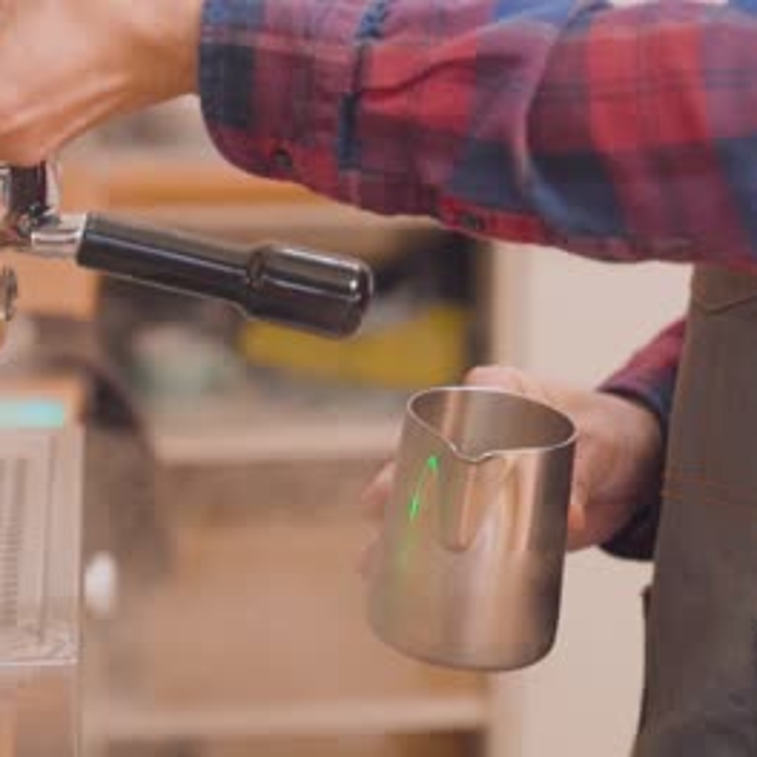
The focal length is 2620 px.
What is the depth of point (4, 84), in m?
0.96
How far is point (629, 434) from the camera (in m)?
1.25
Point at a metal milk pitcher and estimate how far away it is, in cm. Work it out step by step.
Position in the image: (474, 531)
Opposite edges: (457, 666), (494, 391)
Size in pixels = sqrt((494 - 457)**2 + (666 - 391)**2) = 277 px
Physical size ~ 11.3 cm
Depth = focal length * physical size / size in pixels = 2620 * 11.3 / 277 = 106.9 cm
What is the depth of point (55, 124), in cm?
97.2
